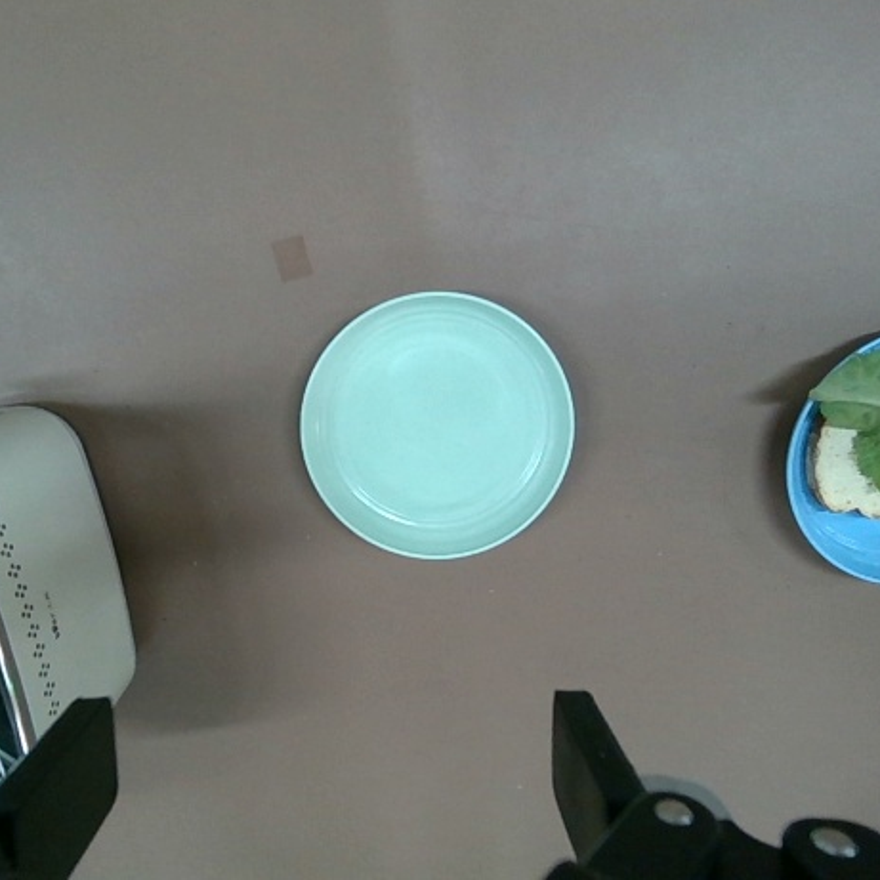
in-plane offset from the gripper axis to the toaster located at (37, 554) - left: 210 mm, down: 43 mm
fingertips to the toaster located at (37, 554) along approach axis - 297 mm
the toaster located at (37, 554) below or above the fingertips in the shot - above
